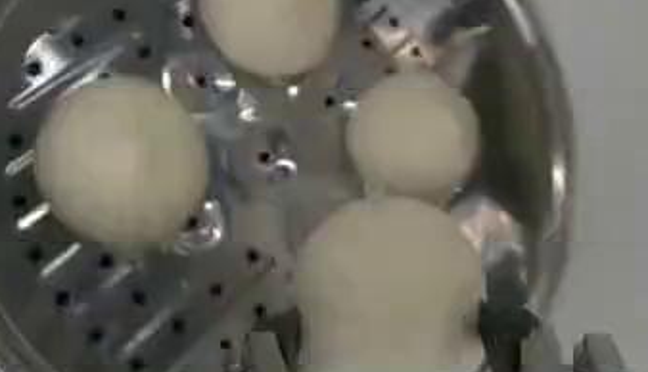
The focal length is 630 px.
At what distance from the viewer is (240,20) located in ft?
1.044

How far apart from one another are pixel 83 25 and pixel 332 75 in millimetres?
135

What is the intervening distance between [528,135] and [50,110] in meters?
0.237

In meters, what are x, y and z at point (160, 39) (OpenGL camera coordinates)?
(-0.087, 0.079, -0.339)

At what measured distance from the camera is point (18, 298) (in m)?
0.292

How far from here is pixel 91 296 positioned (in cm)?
30.5

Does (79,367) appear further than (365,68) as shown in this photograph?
No

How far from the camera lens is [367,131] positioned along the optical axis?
340mm

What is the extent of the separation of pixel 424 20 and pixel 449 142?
0.086 metres

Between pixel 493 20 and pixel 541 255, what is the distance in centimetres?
13.2

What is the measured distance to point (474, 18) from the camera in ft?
1.144

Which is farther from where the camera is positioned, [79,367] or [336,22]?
[336,22]

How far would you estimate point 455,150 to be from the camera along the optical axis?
1.088ft

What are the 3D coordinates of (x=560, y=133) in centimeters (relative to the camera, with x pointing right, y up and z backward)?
(12.5, 2.8, -32.2)

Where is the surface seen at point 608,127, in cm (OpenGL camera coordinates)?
(25.1, 5.1, -53.4)

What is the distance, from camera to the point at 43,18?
31.7cm

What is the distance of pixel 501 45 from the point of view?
34.0cm

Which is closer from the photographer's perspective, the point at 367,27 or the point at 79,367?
the point at 79,367

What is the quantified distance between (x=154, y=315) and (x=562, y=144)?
0.225 meters

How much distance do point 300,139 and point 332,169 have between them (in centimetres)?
2.5

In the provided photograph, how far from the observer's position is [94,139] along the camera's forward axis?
0.897ft
